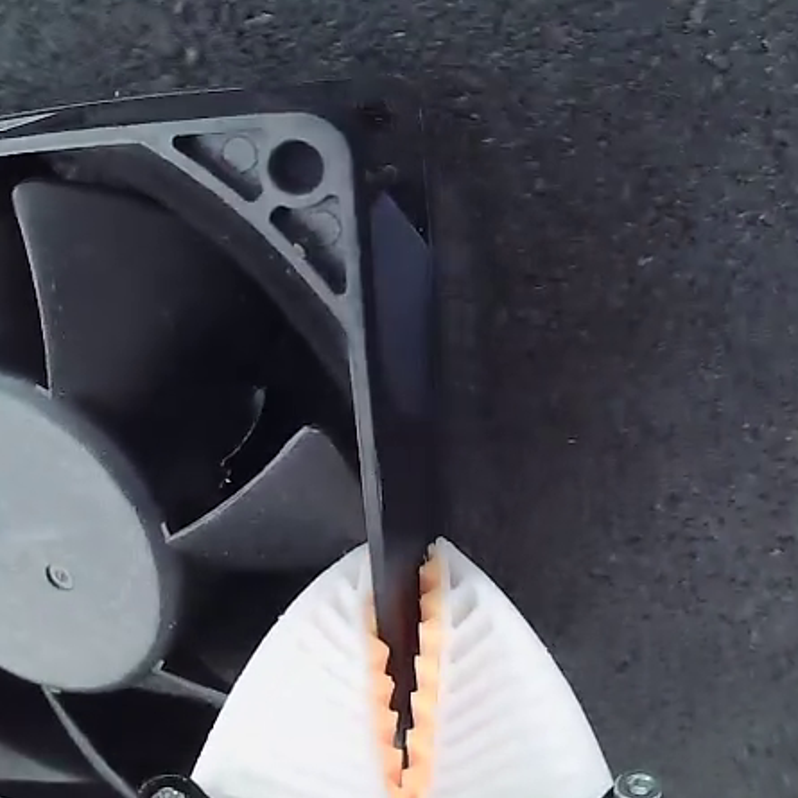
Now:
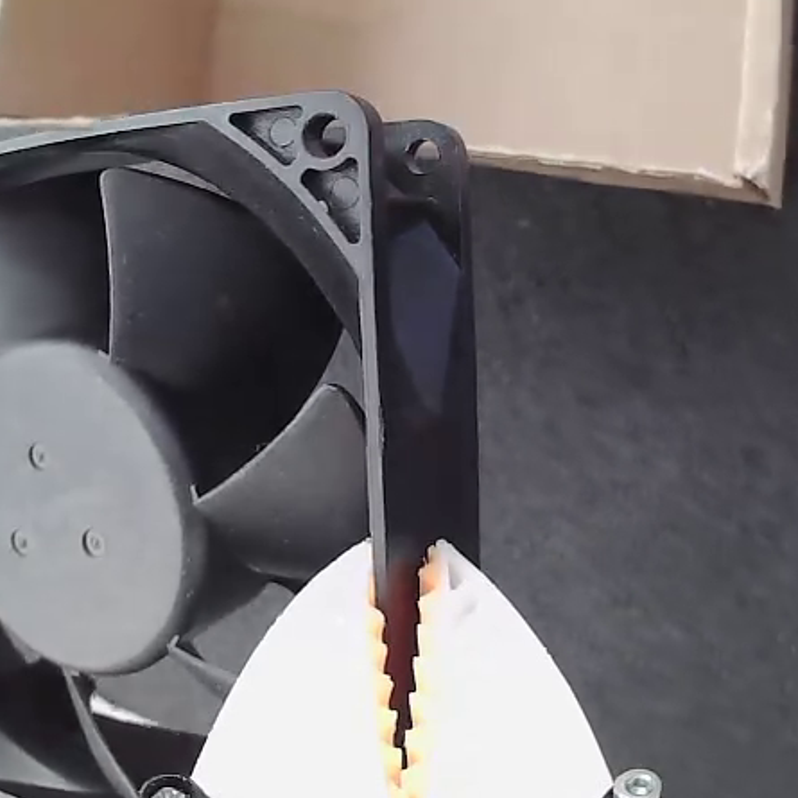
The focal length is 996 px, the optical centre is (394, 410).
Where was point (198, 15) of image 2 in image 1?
out of view
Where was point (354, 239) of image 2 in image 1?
moved
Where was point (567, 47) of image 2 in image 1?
out of view
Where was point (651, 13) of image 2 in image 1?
out of view
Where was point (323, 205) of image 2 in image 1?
moved
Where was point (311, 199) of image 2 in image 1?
moved
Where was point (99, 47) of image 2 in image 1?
out of view
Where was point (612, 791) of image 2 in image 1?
on the gripper
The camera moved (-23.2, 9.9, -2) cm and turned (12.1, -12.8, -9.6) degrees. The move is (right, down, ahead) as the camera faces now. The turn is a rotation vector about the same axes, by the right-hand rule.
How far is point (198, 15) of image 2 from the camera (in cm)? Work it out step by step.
Match in image 1: out of view, so can't triangulate
Depth by eye ≈ 26.6 cm
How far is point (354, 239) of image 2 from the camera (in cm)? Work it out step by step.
Match in image 1: it moved, so can't triangulate
Depth by eye ≈ 12.9 cm
